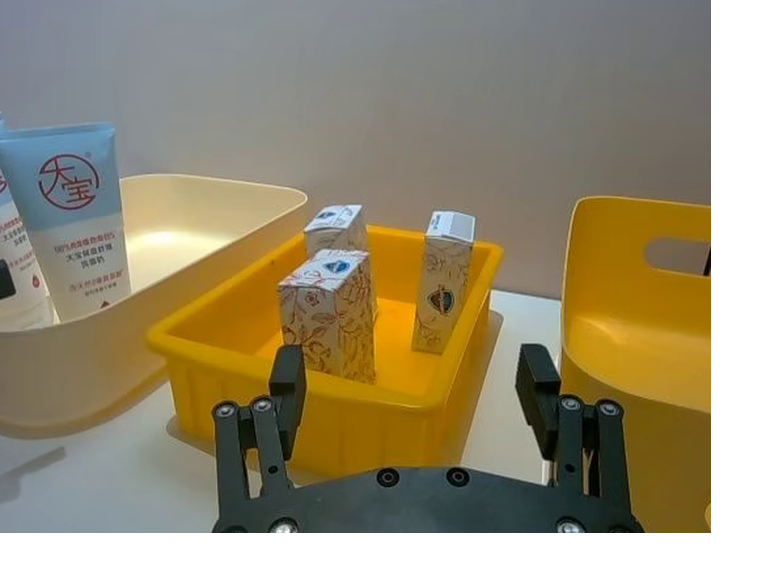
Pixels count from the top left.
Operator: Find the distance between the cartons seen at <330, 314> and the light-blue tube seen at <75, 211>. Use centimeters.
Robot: 20.6
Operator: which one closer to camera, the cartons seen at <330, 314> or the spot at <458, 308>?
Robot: cartons seen at <330, 314>
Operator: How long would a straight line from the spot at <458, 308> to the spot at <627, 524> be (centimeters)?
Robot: 28.2
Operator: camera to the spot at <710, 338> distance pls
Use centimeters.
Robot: 41.6
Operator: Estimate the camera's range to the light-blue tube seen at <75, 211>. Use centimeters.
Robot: 36.6
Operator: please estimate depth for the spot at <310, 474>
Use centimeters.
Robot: 29.9
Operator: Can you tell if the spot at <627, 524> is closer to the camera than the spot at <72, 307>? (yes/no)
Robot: Yes
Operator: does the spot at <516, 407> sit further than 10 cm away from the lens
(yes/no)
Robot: Yes
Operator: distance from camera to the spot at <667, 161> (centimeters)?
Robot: 42.5
